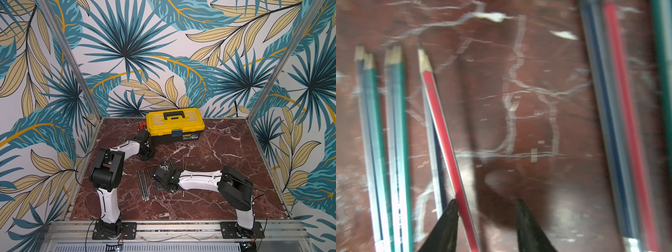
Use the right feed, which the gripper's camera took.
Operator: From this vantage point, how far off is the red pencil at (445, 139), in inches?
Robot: The red pencil at (445, 139) sits about 4.3 in away.
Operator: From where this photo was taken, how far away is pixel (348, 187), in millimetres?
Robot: I'd say 127 mm.
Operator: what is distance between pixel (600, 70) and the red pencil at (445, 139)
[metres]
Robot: Approximately 0.112 m.
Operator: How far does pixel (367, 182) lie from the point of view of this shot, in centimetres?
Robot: About 12.4 cm from the camera.
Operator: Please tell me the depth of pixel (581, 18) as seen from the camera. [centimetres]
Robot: Depth: 10.3 cm.
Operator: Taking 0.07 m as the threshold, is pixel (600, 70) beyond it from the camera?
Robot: Yep
